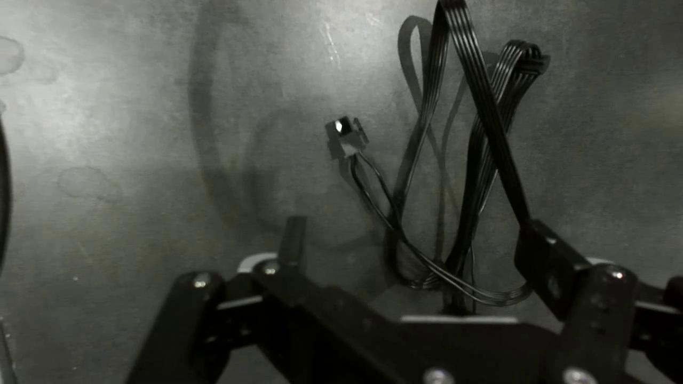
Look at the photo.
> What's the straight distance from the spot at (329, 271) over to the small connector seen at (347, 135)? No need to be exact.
83 mm
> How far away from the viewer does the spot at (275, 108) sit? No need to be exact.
212 mm
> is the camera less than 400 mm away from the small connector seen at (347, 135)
yes
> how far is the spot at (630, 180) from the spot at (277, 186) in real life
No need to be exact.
247 mm
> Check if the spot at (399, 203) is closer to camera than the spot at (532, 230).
no
